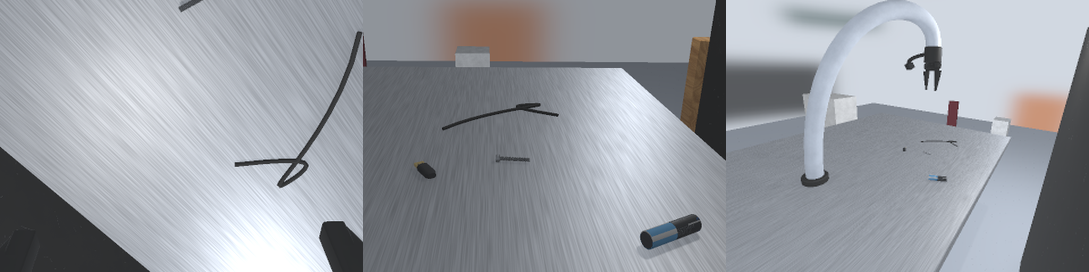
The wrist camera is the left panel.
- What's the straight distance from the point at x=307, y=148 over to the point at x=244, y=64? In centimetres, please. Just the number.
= 12.4
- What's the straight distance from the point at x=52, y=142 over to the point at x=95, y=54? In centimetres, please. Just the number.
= 12.6
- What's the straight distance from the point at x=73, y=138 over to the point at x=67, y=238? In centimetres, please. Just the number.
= 39.7
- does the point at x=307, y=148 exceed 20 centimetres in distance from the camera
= Yes.
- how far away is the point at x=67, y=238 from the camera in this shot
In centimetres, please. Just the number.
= 78.9
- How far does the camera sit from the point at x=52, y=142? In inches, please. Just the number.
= 18.3
